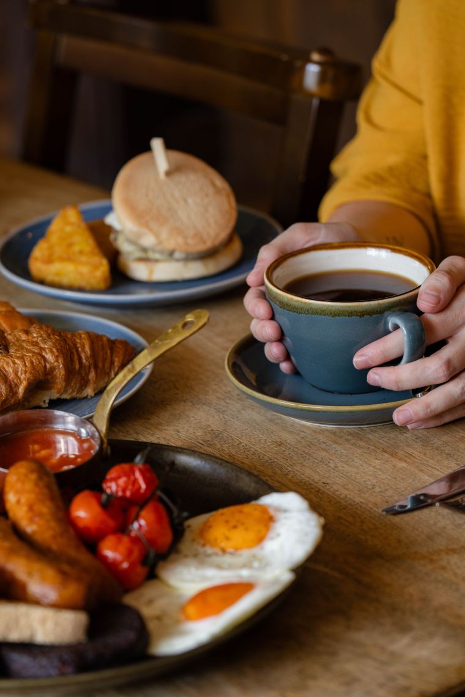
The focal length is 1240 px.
**Question:** width check, the sausage link at [51, 523] vs 2 in: is it wider
**Answer:** Nope.

**Question:** Checking: how far is the sausage patty in bun from my camera right now? No need to be exact.
**Answer:** 40 in.

**Question:** Would you mind estimating how wide the sausage patty in bun is? No need to be exact.
**Answer:** 4 in.

**Question:** check: width of the blue ceramic cup at [344, 319] < 2 in?
**Answer:** Nope.

